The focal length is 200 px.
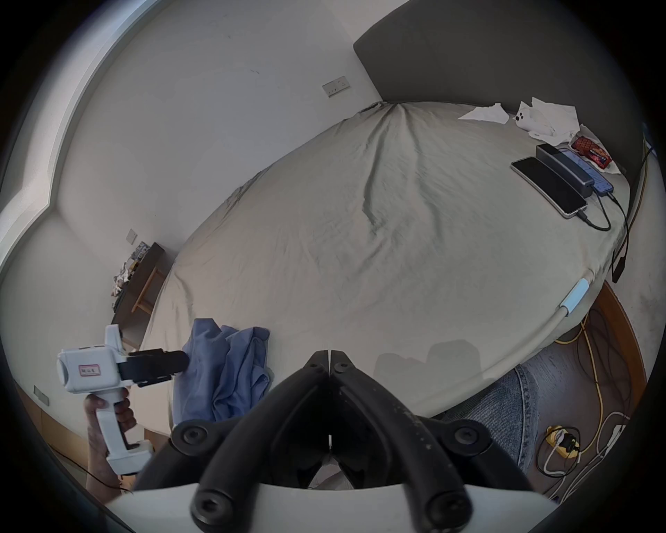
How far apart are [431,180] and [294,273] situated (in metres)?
0.31

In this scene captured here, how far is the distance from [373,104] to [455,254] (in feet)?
4.68

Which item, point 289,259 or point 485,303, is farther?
point 289,259

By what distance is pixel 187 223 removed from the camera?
1.36 metres

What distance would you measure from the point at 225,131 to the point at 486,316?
158.2 cm

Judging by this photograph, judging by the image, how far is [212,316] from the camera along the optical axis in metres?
0.42

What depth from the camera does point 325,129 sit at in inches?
46.08

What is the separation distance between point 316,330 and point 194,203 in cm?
161.6

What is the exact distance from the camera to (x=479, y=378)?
0.13 m

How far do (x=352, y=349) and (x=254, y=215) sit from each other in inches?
25.47

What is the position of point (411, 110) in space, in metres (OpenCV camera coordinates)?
(0.349, -0.696, 0.652)

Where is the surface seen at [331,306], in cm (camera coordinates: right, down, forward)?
(-0.2, 5.5, 26.9)

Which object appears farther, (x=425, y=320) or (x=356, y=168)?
(x=356, y=168)

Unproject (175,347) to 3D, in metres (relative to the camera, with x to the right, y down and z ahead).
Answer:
(-0.479, 0.244, 0.440)

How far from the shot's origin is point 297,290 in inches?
12.71

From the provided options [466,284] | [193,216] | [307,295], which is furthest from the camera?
[193,216]

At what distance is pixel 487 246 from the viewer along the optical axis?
19.9 cm

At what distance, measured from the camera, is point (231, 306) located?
1.312 ft

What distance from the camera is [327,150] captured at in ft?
2.53

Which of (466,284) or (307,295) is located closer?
(466,284)

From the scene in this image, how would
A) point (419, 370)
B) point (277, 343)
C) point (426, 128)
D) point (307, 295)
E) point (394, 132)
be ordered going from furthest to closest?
1. point (394, 132)
2. point (426, 128)
3. point (307, 295)
4. point (277, 343)
5. point (419, 370)

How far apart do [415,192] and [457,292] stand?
21.0cm

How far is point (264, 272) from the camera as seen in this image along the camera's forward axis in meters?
0.41
